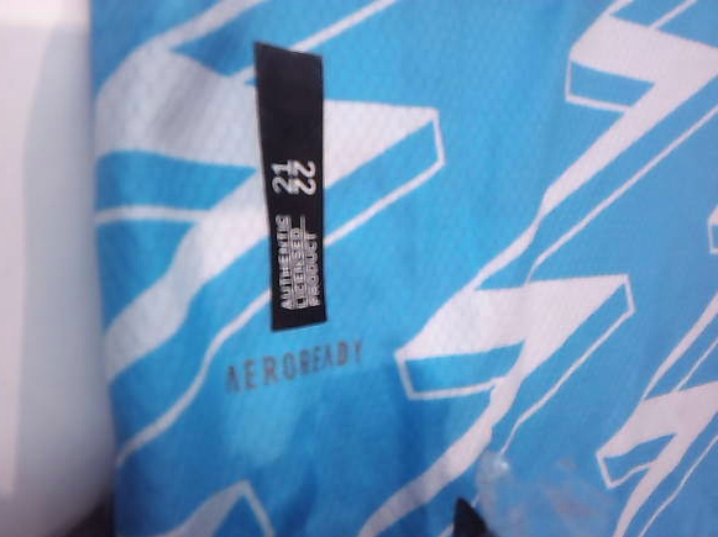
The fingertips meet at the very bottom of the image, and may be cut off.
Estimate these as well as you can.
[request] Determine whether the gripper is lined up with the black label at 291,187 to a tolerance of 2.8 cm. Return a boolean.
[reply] False
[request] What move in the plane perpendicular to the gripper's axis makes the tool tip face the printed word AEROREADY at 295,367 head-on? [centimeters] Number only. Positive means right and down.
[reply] 0.2, -1.3
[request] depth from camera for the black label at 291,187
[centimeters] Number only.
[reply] 10.5
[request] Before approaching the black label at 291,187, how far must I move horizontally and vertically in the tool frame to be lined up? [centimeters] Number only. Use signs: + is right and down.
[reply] 0.1, -4.7
